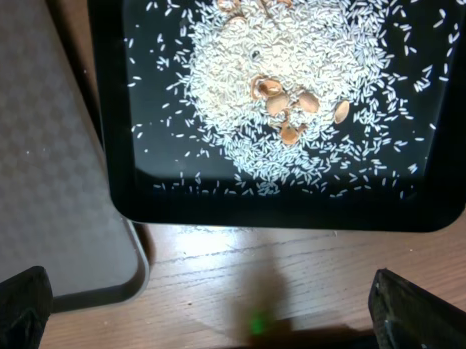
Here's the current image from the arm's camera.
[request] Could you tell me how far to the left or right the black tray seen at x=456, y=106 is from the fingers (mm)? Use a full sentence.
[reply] Lining my fingers up with the black tray seen at x=456, y=106 takes a sideways move of 188mm to the right.
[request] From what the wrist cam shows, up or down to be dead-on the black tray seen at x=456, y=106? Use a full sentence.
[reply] To line up on the black tray seen at x=456, y=106, the camera view shows the gripper should go up.
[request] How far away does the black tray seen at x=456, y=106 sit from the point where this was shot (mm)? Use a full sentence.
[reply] The estimated depth of the black tray seen at x=456, y=106 from the camera is 242mm.
